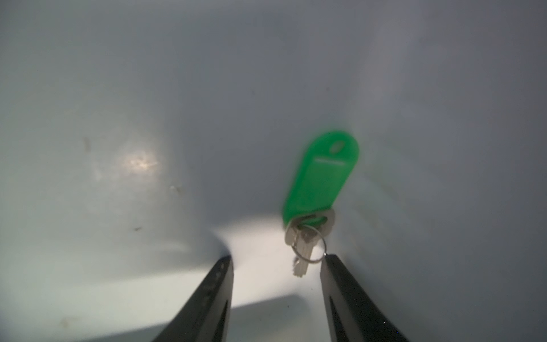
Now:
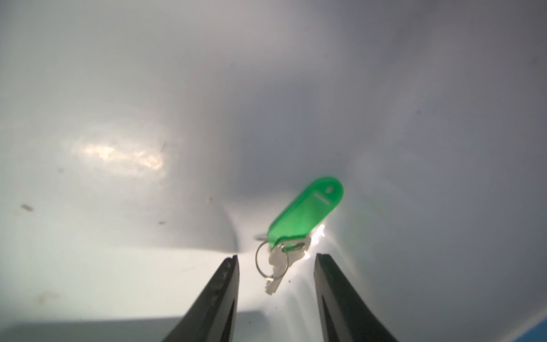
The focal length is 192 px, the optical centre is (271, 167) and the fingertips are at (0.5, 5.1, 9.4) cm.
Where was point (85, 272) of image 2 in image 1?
[86, 295]
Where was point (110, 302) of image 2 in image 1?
[131, 313]
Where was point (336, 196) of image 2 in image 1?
[350, 153]
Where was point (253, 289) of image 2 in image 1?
[281, 272]
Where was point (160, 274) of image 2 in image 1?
[164, 278]
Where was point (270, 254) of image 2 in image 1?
[285, 234]
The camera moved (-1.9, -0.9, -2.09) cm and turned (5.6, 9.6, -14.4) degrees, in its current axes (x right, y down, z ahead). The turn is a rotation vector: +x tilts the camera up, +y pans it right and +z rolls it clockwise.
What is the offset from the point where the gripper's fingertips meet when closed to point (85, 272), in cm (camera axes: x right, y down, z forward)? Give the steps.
In image 1: (86, 295)
Lens distortion: small
Without the rotation = (86, 295) rotated by (-5.6, -9.6, 14.4) degrees = (-48, 287)
Shift in x = -48 - 85 = -133 px
Pixels from centre = -48 - 271 = -319 px
Depth = (focal length * move right - pixels from centre * move ahead) / shift = (192 * (-1.9) - (-319) * (-2.09)) / (-133) = (-364.8 - 666.71) / (-133) = -1031.51 / (-133) = 7.8 cm
Right of the camera ~ -7.6 cm
Down from the camera ~ 4.0 cm
From the fingertips = (right, down, depth) - fingertips = (-7.6, 4.0, 7.8) - (0.5, 5.1, 9.4) = (-8.1, -1.1, -1.6) cm
Would the fingertips close on that exact spot? no
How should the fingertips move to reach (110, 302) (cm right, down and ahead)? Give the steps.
In image 1: (131, 313)
Lens distortion: small
Without the rotation = (131, 313) rotated by (-5.6, -9.6, 14.4) degrees = (12, 320)
Shift in x = 12 - 110 = -98 px
Pixels from centre = 12 - 271 = -259 px
Depth = (focal length * move right - pixels from centre * move ahead) / shift = (192 * (-1.9) - (-259) * (-2.09)) / (-98) = (-364.8 - 541.31) / (-98) = -906.11 / (-98) = 9.2 cm
Right of the camera ~ -7.8 cm
Down from the camera ~ 6.1 cm
From the fingertips = (right, down, depth) - fingertips = (-7.8, 6.1, 9.2) - (0.5, 5.1, 9.4) = (-8.3, 1.0, -0.2) cm
Would the fingertips close on that exact spot? no
